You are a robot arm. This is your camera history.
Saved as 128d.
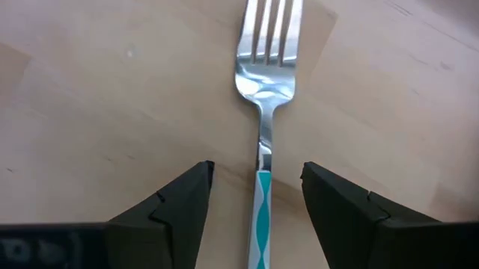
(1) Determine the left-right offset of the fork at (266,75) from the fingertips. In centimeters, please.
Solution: right: 0.3 centimetres
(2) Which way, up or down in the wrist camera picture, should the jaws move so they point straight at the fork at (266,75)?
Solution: up
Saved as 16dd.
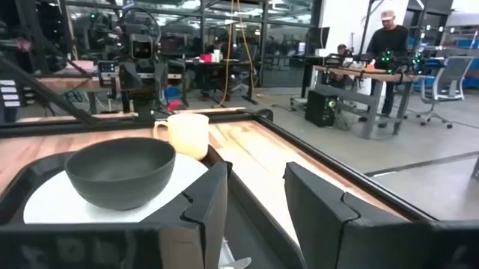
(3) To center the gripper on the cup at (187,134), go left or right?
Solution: left
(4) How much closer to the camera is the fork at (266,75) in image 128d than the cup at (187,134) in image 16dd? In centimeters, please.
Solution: 37.9 centimetres
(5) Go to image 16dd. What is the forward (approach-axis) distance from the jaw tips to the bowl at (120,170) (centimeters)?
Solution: around 25.7 centimetres
